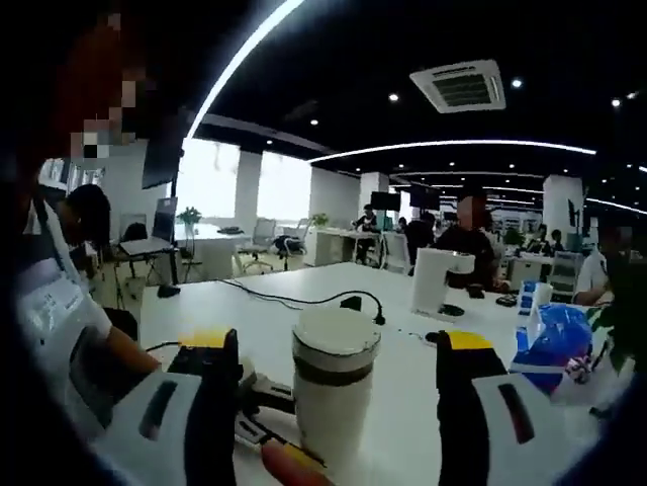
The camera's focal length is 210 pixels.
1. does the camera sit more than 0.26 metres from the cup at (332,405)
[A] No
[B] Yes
[A] No
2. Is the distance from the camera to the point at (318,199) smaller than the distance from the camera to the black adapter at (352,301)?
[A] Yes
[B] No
[B] No
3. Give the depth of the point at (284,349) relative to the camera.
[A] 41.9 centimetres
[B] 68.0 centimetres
[A] 41.9 centimetres
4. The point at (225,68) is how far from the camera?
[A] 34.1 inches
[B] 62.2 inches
[B] 62.2 inches
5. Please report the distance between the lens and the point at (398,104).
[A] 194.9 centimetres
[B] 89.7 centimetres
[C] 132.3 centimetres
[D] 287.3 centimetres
[D] 287.3 centimetres
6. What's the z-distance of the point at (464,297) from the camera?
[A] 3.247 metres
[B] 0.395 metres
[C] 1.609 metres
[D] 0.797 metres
[D] 0.797 metres
